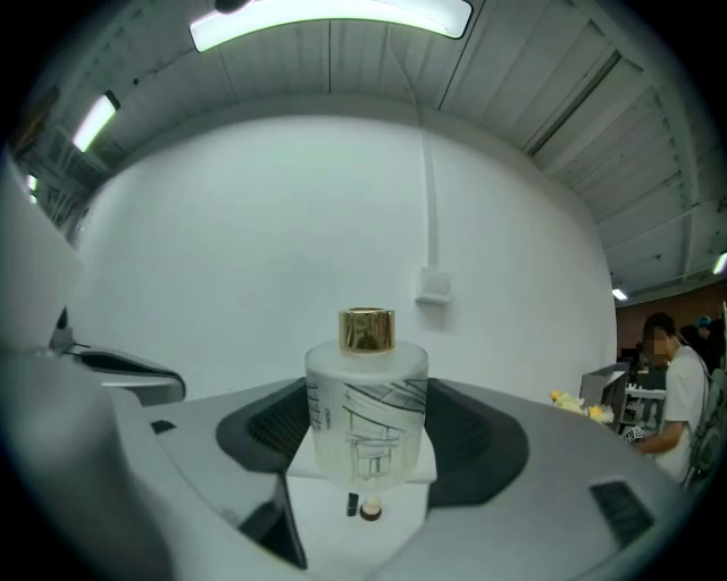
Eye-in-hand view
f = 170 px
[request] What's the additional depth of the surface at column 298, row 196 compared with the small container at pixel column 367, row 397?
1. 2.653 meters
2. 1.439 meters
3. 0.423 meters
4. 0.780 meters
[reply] 3. 0.423 meters
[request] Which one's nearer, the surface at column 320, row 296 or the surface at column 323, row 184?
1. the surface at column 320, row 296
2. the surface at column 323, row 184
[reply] 1. the surface at column 320, row 296
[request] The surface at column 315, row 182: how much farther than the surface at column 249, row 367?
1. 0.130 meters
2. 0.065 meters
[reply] 1. 0.130 meters
